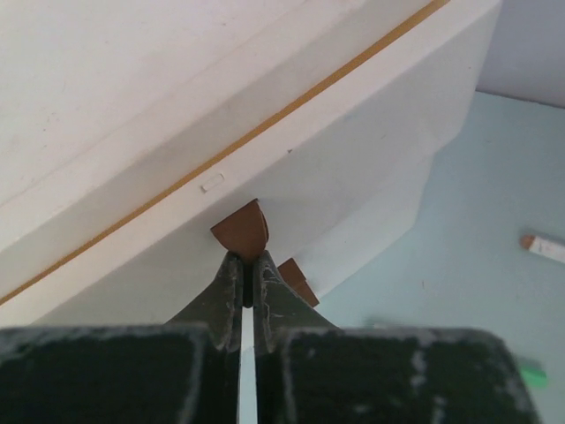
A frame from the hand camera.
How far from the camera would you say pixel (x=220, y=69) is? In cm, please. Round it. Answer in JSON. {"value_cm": 12}
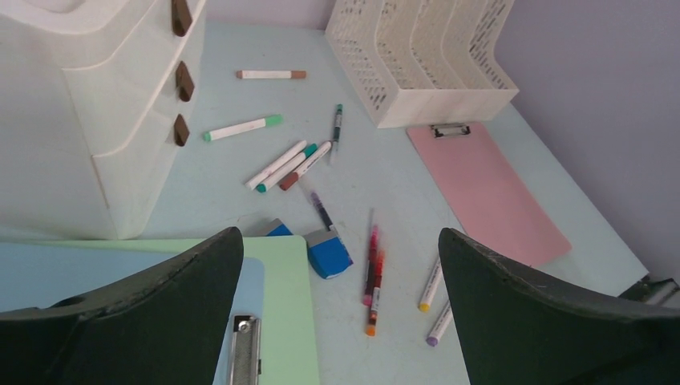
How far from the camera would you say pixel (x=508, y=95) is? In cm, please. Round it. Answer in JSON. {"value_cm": 70}
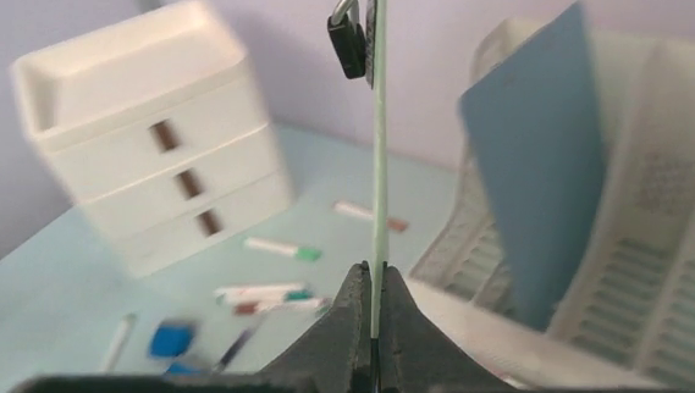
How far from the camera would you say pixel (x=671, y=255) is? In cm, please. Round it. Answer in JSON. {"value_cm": 63}
